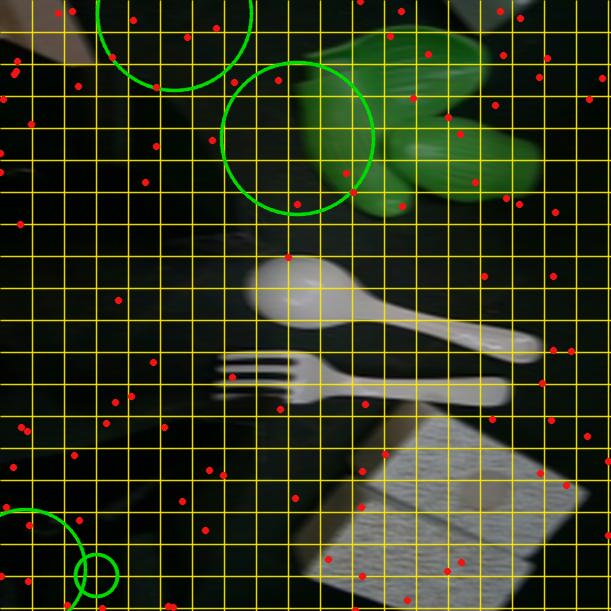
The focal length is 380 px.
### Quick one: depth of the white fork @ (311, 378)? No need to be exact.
161 mm

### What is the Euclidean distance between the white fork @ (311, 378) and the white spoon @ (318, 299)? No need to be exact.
34 mm

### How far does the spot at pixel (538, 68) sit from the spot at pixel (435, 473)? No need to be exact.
186 mm

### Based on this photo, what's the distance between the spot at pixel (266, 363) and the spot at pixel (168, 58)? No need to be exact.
127 mm

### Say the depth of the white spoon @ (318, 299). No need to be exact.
157 mm

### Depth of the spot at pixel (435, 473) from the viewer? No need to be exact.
155 mm

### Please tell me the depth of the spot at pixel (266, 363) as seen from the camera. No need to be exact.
160 mm

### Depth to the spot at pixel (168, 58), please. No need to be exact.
147 mm

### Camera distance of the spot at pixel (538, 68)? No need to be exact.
173 mm

